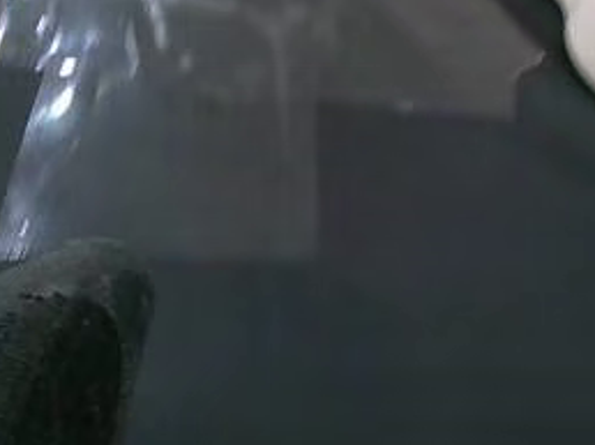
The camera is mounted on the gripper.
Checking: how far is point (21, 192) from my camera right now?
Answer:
It's about 204 mm away.
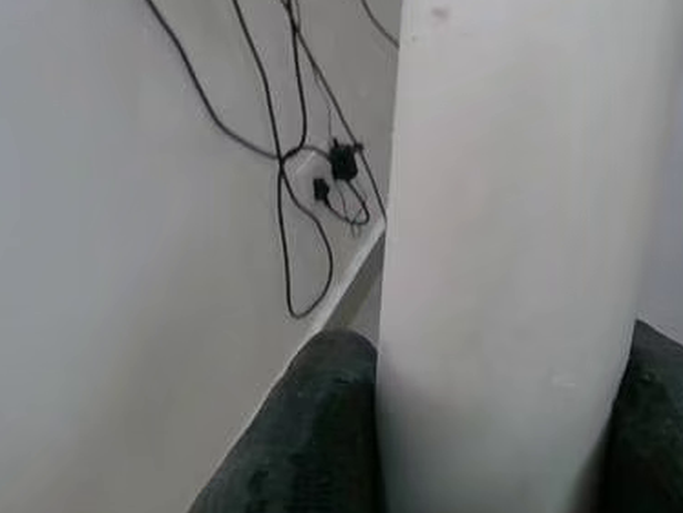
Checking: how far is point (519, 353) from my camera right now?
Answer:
It's about 70 mm away.
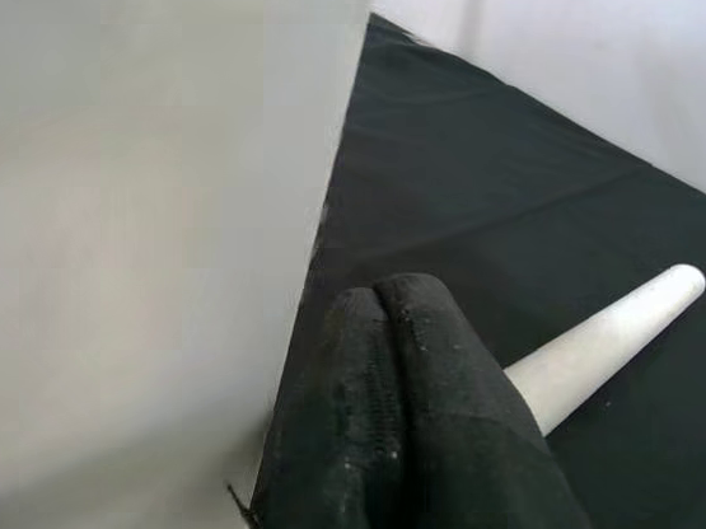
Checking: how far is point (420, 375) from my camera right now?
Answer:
It's about 68 mm away.
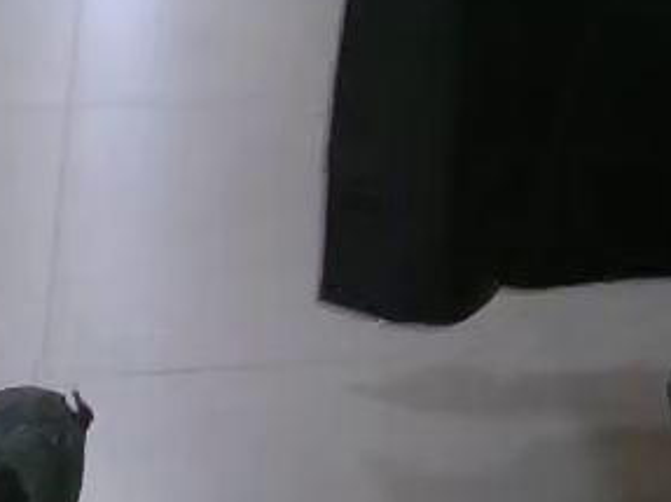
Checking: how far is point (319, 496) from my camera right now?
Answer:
It's about 922 mm away.
